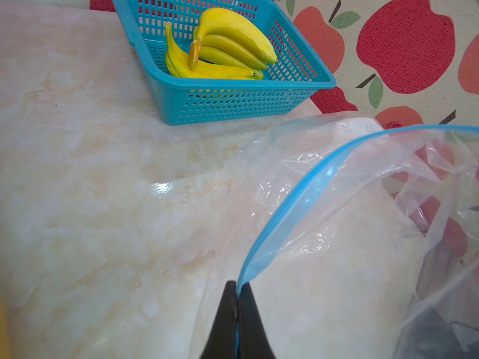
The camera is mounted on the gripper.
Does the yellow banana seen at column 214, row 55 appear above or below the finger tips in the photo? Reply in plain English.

The yellow banana seen at column 214, row 55 appears above the finger tips in the photo.

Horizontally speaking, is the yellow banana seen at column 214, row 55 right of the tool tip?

no

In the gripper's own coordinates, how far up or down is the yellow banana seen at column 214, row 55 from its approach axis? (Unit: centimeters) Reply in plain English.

The up/down offset of the yellow banana seen at column 214, row 55 from the tool axis, in the gripper's frame, is 10.7 centimeters up.

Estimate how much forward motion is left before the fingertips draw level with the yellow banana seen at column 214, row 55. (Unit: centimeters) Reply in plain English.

The yellow banana seen at column 214, row 55 lies ahead of the gripper tips, along the gripper axis, by 37.7 centimeters.

